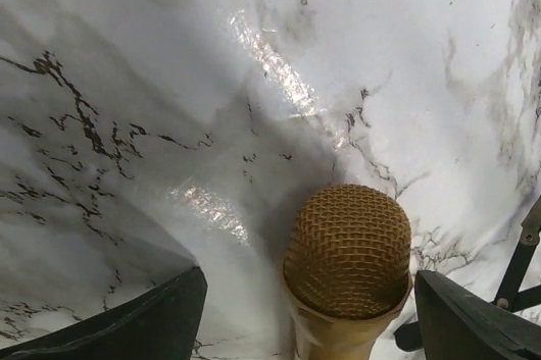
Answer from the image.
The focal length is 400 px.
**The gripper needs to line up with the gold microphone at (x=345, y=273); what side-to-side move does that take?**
12 mm right.

